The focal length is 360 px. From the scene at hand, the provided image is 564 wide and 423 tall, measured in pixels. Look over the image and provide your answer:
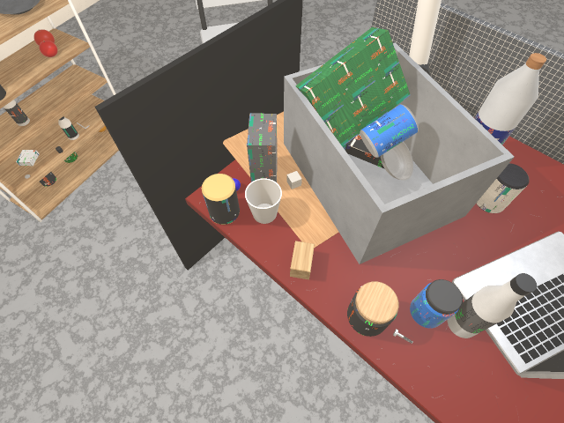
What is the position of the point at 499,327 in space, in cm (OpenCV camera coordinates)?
(43.8, 23.3, 73.3)

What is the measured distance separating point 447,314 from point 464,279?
160 mm

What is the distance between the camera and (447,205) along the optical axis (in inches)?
29.78

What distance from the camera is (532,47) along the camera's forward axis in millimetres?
873

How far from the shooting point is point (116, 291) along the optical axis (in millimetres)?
1710

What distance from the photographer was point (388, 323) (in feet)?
2.194

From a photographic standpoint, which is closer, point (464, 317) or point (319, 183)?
point (464, 317)

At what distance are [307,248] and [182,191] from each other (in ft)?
2.401

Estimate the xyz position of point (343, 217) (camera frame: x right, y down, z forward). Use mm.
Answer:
(135, 13, 802)

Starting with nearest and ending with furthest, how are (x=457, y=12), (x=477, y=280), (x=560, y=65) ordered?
1. (x=477, y=280)
2. (x=560, y=65)
3. (x=457, y=12)

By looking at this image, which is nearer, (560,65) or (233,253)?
(560,65)

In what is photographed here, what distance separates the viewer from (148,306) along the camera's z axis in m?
1.673

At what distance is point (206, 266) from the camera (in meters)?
1.777

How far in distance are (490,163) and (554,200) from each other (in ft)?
1.210

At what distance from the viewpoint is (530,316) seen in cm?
74.3

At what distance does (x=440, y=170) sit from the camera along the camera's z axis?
88.7 cm

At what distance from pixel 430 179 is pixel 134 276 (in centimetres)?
141.9
